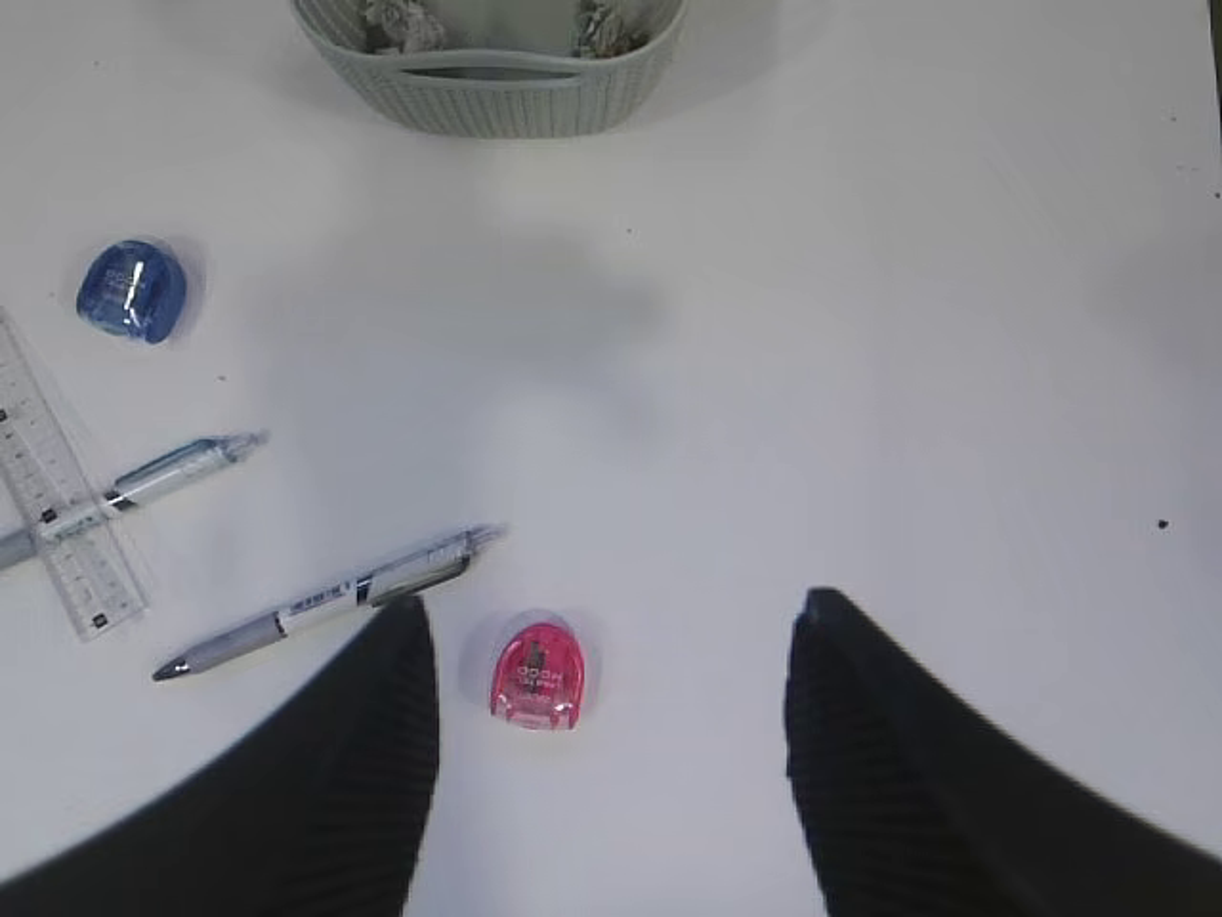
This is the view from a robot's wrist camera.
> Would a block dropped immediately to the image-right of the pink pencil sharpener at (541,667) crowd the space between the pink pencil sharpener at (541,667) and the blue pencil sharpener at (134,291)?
no
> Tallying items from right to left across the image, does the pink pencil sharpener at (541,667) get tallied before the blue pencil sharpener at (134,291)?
yes
